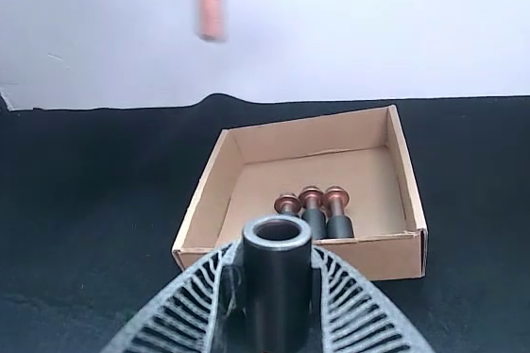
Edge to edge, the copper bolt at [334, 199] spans 0.7in.
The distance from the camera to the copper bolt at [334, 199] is 12.5in.
